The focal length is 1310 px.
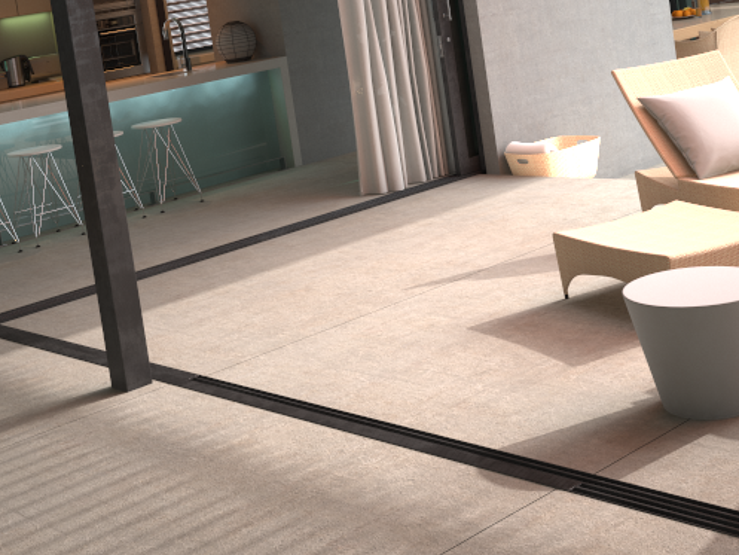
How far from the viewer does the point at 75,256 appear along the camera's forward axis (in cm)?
829

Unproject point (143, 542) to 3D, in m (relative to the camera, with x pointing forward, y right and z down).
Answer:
(3.97, -0.66, 0.76)

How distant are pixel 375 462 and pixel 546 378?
2.93 feet

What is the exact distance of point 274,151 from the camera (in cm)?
1070

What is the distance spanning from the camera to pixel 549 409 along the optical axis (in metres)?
4.62

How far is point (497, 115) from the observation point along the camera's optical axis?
356 inches

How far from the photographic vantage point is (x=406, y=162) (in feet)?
29.9

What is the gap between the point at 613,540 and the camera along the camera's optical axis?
3584mm

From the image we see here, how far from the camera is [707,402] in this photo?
4308mm

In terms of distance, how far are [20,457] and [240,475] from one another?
37.2 inches

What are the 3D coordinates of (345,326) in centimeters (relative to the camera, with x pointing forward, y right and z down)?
(596, -11, 21)

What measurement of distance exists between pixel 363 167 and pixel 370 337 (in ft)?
10.9

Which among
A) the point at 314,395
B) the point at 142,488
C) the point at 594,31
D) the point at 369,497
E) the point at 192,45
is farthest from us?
the point at 192,45

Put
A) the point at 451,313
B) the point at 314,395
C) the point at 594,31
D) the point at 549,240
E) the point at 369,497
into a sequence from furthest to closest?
the point at 594,31, the point at 549,240, the point at 451,313, the point at 314,395, the point at 369,497

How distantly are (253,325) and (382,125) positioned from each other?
2.98m

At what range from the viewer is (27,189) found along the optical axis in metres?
8.84

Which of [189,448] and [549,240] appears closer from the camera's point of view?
[189,448]

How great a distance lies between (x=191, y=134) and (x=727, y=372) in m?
6.54

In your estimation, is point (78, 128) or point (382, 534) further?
point (78, 128)

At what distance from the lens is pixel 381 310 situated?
6139mm

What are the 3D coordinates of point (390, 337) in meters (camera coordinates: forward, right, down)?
(5.71, 0.09, 0.24)

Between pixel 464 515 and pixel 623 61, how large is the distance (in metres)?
6.71

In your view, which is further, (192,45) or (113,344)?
(192,45)
